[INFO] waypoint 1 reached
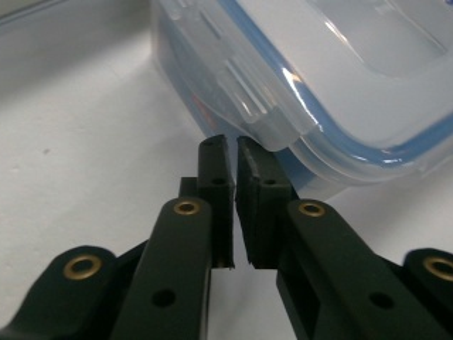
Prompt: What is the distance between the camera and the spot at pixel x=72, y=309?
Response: 5.0 centimeters

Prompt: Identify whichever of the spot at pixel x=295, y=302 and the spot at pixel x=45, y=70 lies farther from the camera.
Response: the spot at pixel x=45, y=70

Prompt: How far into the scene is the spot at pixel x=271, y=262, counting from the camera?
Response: 8.6 centimeters

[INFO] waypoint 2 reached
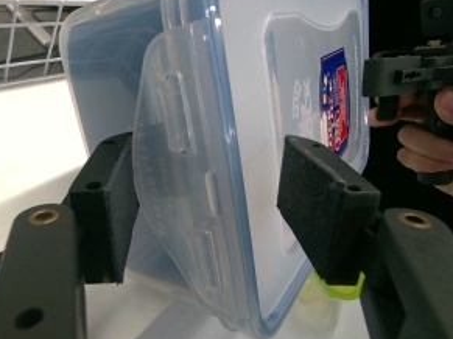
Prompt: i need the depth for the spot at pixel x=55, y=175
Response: 38.3 centimeters

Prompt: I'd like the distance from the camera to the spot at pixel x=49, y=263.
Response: 5.8 centimeters

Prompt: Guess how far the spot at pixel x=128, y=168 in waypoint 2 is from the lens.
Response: 10.0 centimeters

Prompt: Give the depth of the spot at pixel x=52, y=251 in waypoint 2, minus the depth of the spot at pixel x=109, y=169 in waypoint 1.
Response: -6.7 centimeters

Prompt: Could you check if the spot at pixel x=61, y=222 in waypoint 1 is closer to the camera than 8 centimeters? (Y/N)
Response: N

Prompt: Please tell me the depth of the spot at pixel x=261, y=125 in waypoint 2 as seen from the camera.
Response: 14.5 centimeters

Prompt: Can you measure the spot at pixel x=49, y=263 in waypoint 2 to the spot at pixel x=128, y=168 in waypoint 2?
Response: 4.6 centimeters

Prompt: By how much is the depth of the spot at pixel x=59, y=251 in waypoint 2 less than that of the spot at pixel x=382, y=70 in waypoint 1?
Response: 13.3 centimeters

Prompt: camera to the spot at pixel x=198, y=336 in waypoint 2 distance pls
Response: 36.3 centimeters

